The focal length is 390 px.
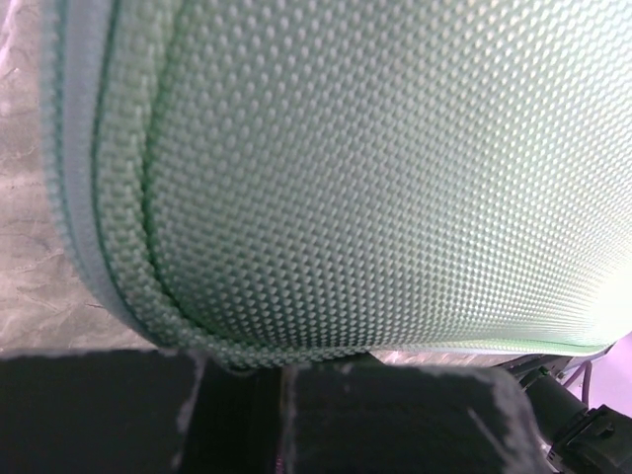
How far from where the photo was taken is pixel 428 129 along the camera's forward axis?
69 millimetres

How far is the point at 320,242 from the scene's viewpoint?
71mm

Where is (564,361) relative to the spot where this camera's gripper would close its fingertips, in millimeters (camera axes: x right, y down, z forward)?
(332, 142, 349)

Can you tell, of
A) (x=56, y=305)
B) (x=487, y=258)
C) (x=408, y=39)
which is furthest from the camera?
(x=56, y=305)

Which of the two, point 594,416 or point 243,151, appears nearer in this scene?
point 243,151

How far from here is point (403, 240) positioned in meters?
0.075

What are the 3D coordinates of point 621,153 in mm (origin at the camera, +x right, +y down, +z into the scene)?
(67, -19, 83)

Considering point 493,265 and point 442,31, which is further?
point 493,265

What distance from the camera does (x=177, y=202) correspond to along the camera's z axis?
6.4 centimetres

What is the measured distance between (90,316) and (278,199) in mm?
120

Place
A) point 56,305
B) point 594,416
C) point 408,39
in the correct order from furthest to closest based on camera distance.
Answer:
point 594,416 > point 56,305 > point 408,39

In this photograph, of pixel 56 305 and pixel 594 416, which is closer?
pixel 56 305

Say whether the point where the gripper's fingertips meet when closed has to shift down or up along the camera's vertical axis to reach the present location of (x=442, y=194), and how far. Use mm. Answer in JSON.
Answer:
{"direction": "up", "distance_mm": 26}

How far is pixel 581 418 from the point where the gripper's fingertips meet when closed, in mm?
432

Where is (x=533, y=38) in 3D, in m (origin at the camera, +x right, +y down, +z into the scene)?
(0.039, -0.035, 0.067)

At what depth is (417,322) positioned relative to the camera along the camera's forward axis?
0.085 meters

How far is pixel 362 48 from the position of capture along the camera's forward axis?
0.061 m

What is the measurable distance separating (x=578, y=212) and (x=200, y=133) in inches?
3.31

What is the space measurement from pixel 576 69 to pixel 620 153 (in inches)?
0.96

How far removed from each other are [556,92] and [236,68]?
0.060 m

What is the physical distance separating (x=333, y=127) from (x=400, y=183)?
0.016 metres

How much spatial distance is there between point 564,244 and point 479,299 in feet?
0.084

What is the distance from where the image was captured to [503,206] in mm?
81

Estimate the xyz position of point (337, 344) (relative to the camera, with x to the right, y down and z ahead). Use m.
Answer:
(0.005, 0.022, 0.082)

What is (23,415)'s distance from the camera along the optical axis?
0.031 m

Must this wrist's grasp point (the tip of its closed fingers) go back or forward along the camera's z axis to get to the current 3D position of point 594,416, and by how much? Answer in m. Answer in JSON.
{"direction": "forward", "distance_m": 0.260}

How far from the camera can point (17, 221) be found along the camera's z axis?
4.66 inches
